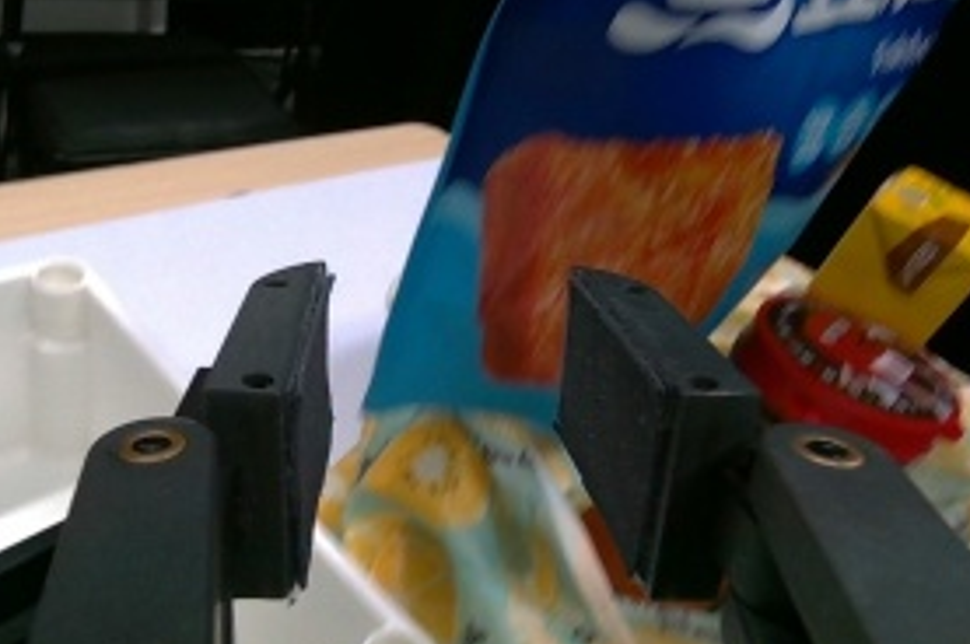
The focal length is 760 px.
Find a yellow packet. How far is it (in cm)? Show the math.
Pixel: (915, 250)
Edges: (859, 218), (966, 298)
Apparent span = √((966 - 859)² + (298 - 218)²) = 134 px
True span ≈ 4.2 cm
Depth = focal length × true span / apparent span = 760 × 4.2 / 134 = 23.8 cm
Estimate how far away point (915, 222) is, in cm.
25.0
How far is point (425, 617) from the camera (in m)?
0.23
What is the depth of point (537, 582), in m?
0.21
